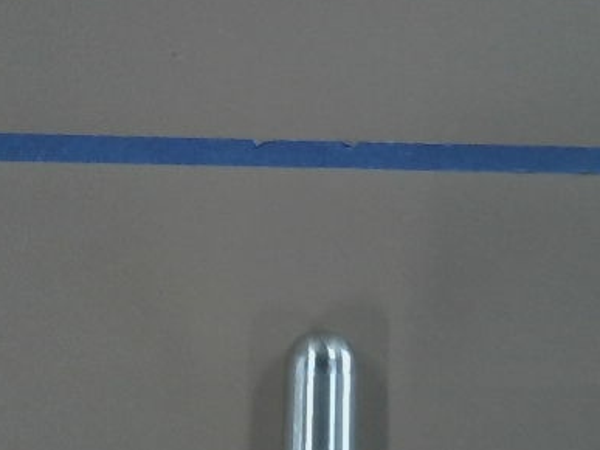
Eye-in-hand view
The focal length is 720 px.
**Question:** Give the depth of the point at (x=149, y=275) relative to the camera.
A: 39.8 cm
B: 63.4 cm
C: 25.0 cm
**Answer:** C

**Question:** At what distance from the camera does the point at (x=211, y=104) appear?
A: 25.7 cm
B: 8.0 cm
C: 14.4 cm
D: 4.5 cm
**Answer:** A

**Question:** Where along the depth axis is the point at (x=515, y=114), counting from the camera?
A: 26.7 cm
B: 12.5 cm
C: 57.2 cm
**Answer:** A

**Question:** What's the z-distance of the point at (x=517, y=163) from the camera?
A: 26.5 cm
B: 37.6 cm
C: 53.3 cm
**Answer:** A

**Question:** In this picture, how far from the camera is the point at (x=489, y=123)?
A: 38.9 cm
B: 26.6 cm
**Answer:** B

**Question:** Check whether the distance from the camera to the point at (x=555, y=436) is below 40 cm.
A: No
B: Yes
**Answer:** B

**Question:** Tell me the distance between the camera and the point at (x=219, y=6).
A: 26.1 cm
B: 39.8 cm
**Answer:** A

